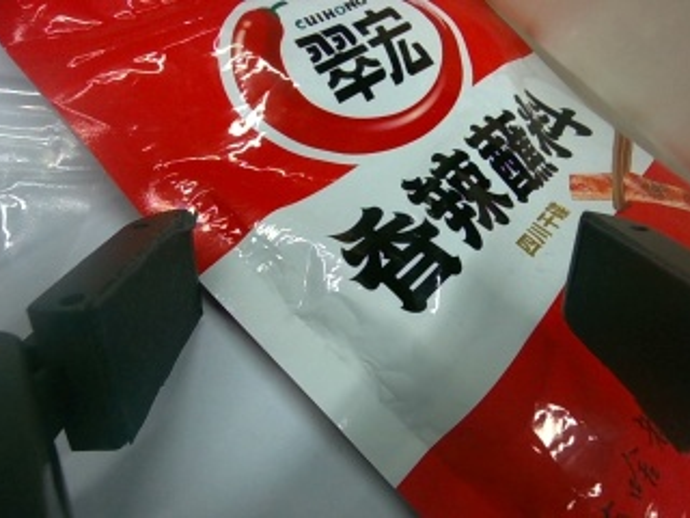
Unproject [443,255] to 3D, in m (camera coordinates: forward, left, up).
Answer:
(0.109, -0.023, 0.001)

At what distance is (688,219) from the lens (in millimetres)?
137

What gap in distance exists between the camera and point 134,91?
10.7 centimetres

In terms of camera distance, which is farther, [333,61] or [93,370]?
[333,61]

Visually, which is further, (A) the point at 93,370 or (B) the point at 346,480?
(B) the point at 346,480

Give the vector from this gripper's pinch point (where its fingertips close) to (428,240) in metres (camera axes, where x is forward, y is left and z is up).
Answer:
(0.003, -0.013, 0.000)

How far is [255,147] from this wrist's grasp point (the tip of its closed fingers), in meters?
0.036

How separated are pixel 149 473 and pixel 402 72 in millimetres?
121

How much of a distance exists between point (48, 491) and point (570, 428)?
0.090 meters

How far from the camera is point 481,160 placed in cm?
13.0

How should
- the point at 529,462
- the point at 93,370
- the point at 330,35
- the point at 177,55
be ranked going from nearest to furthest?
the point at 93,370
the point at 529,462
the point at 177,55
the point at 330,35

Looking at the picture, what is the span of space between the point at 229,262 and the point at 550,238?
82 mm

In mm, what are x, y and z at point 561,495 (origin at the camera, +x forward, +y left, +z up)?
(89, -42, -45)

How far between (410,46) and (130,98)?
0.086 metres

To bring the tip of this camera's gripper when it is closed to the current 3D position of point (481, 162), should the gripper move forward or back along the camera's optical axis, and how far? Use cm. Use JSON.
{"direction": "forward", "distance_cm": 2.2}

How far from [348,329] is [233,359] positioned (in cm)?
2.4

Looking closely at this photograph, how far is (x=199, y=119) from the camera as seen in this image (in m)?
0.110

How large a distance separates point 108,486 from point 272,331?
0.039m

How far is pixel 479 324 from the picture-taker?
3.97 inches

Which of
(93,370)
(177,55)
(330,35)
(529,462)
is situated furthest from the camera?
(330,35)

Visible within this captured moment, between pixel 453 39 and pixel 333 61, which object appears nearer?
pixel 333 61

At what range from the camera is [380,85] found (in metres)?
0.134

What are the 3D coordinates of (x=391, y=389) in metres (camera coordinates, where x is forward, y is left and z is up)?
(0.094, -0.009, -0.026)

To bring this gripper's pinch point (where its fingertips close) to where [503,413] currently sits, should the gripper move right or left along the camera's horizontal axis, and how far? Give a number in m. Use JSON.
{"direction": "right", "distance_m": 0.025}

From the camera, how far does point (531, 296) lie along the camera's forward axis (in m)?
0.109

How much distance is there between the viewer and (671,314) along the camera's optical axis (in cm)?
7.1

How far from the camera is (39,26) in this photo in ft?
0.339
